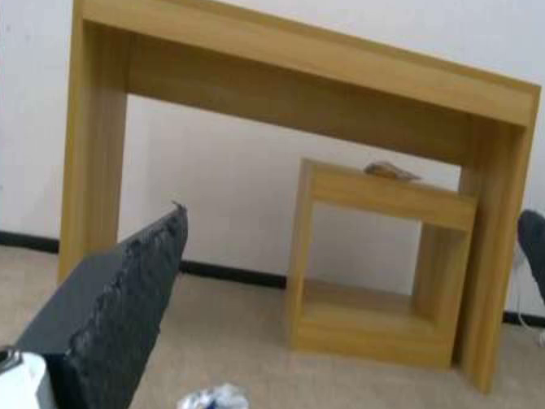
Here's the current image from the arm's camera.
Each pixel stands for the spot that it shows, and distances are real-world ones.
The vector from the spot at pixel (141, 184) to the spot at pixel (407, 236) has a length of 1.2 metres.
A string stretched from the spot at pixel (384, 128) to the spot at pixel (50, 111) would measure 1.4 metres.
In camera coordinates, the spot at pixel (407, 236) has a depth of 1.8 metres.
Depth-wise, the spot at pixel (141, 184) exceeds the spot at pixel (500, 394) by 0.6 metres.
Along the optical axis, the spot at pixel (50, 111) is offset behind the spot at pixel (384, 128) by 0.3 metres.
